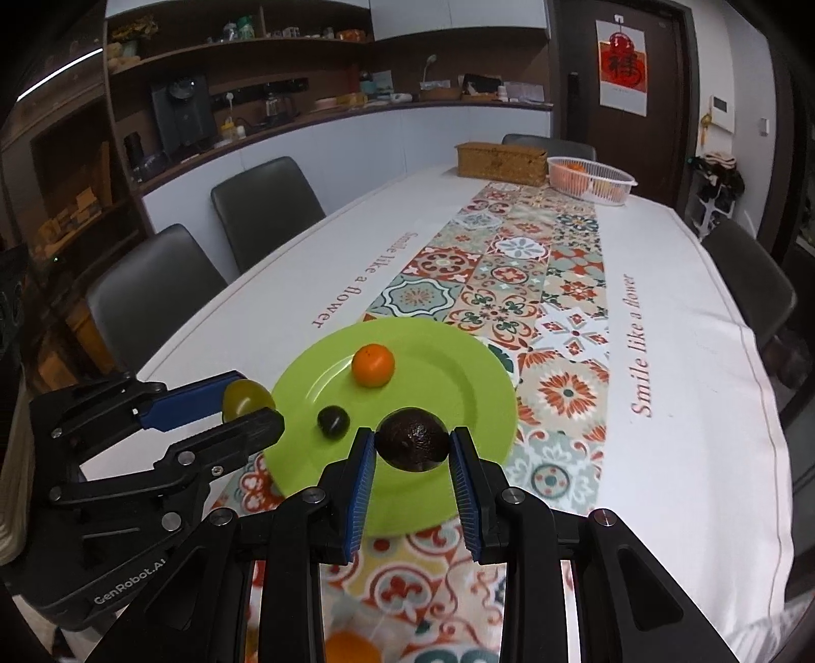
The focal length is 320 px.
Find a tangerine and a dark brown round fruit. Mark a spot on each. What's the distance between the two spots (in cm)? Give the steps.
Tangerine: at (373, 365), depth ~ 26.9 cm
Dark brown round fruit: at (414, 438), depth ~ 11.2 cm
Offset across the image ~ 4.0 cm
Depth offset = 26.9 - 11.2 = 15.7 cm
Straight-line distance = sqrt(offset across the image**2 + depth offset**2) = sqrt(4.0**2 + 15.7**2) = 16.2 cm
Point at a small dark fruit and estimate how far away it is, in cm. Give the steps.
Position in the image: (332, 422)
Opposite edges: (324, 407), (343, 436)
Apparent span = sqrt((343 - 324)**2 + (436 - 407)**2) = 35 px
Physical span ~ 2.8 cm
Distance from the camera = focal length * physical span / apparent span = 320 * 2.8 / 35 = 25.6 cm
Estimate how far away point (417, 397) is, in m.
0.274
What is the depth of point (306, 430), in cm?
25.6
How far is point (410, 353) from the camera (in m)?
0.308
